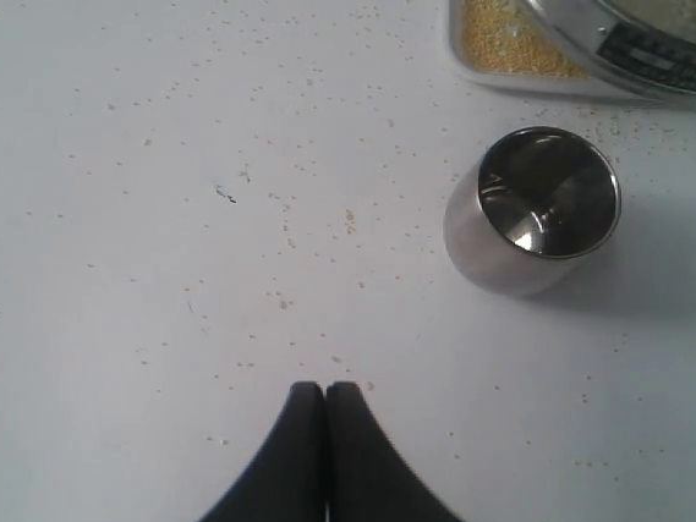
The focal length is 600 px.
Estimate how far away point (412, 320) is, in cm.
33.0
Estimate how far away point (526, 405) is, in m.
0.318
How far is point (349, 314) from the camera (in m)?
0.330
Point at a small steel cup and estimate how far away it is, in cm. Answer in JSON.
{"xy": [535, 207], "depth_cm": 33.6}
